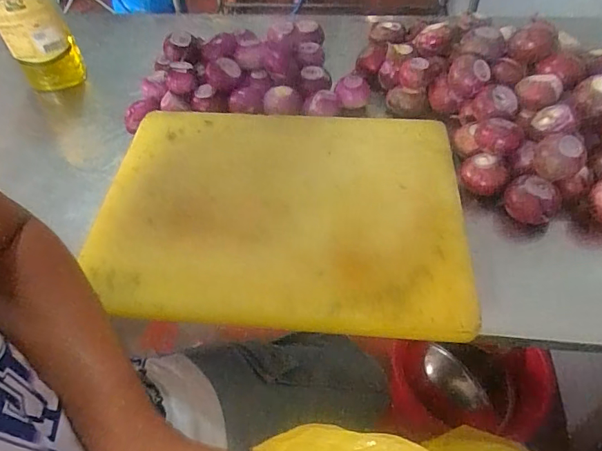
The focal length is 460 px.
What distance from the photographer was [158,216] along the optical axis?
50.6 cm

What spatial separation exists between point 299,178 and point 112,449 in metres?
0.340

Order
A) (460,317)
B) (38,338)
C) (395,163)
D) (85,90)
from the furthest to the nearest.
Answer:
(85,90) > (395,163) > (460,317) > (38,338)

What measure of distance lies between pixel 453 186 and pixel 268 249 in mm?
224

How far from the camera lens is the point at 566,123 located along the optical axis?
1.689 ft

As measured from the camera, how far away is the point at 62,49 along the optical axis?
0.652 metres

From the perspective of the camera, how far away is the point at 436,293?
43.5 cm

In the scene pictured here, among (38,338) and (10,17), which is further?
(10,17)

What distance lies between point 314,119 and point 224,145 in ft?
0.398

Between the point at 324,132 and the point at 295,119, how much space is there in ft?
0.142

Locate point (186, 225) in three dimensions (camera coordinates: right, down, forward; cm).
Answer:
(-12.6, 0.0, 49.6)

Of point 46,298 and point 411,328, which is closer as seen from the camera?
point 46,298

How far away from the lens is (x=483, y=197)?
530 millimetres

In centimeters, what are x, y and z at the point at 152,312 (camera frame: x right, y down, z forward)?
(-14.4, 8.4, 44.1)

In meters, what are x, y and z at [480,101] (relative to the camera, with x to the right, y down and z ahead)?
(0.218, -0.151, 0.564)

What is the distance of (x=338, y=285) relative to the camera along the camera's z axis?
43.9cm

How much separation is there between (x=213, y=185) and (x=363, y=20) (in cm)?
43.0

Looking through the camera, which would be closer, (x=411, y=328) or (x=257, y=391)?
(x=411, y=328)

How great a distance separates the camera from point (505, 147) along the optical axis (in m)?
0.513

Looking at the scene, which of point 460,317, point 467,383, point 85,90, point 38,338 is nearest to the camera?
point 38,338

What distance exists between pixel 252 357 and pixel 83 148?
0.480 meters

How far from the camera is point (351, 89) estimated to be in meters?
0.620

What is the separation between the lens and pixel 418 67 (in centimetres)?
59.3
